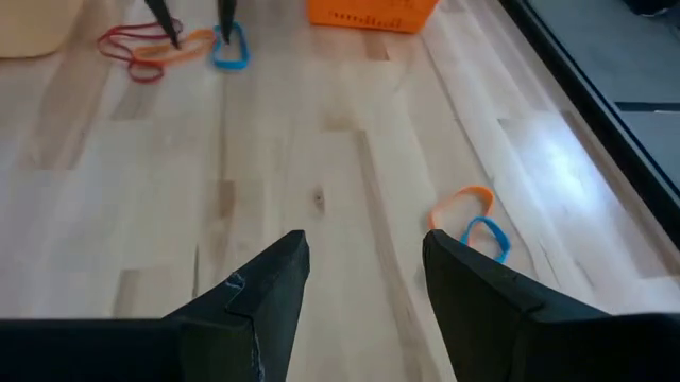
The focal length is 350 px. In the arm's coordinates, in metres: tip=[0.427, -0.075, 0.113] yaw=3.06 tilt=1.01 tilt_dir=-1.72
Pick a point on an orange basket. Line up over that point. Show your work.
Orange basket: at (390, 15)
Spot straight below the gripper: (335, 340)
Error right in the image ~ 0.051 m
Error up in the image ~ 0.318 m
Image right, in the arm's axes = (cos(yaw), sin(yaw)) = (cos(3.06), sin(3.06)) = (-0.997, 0.082)
Image up, in the arm's axes = (-sin(yaw), cos(yaw)) = (-0.082, -0.997)
Move = error right * image right + error up * image up = 0.051 * (-0.997, 0.082) + 0.318 * (-0.082, -0.997) = (-0.077, -0.313) m
Target = tip + move = (0.427, -0.075) + (-0.077, -0.313) = (0.350, -0.388) m
Distance to move = sqrt((-0.077)**2 + (-0.313)**2) = 0.322 m
Already lined up (within 0.02 m)? 0.322 >= 0.02, so no
